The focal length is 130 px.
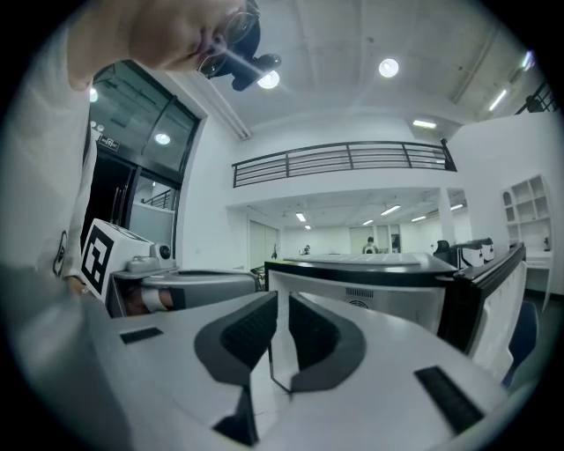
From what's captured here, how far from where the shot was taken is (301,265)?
0.981 ft

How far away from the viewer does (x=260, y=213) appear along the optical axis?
17.244 feet

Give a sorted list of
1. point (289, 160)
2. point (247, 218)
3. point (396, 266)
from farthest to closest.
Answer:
1. point (247, 218)
2. point (289, 160)
3. point (396, 266)

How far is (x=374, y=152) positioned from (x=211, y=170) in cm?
408.5

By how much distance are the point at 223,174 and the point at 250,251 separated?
276.5cm

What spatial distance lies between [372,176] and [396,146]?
4.690 ft

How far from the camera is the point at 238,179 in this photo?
3565 millimetres

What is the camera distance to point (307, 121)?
3.336 meters

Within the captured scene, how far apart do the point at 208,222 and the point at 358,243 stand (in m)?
6.677

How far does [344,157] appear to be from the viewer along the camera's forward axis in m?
2.818

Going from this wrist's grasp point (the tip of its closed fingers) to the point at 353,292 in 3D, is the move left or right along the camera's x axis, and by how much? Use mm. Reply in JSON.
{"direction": "right", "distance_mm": 233}

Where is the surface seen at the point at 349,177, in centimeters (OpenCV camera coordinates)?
(140.0, -108.5, 260.1)

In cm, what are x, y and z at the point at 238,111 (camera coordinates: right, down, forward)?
(-133.6, -336.3, 299.1)

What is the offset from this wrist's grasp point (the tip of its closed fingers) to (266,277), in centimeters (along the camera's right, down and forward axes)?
(-4.6, 9.4, 27.0)

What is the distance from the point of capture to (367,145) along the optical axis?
2.747 meters

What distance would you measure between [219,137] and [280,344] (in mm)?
4323

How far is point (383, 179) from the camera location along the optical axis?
2393 millimetres

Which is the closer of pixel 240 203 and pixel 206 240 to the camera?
pixel 206 240

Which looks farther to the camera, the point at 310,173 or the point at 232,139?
the point at 232,139

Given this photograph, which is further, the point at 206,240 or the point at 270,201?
the point at 270,201

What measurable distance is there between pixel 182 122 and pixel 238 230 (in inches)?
129.55

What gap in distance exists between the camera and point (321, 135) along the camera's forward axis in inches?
123.62

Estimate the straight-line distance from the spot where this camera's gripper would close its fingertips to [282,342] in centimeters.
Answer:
40.1

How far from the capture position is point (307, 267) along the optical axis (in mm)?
280

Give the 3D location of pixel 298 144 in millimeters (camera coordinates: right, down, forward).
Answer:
(374, -2290, 3267)

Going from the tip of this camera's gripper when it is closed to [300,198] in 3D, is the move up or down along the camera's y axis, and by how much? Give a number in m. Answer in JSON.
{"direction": "up", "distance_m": 0.724}

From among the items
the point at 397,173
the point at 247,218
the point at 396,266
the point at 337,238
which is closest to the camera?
the point at 396,266
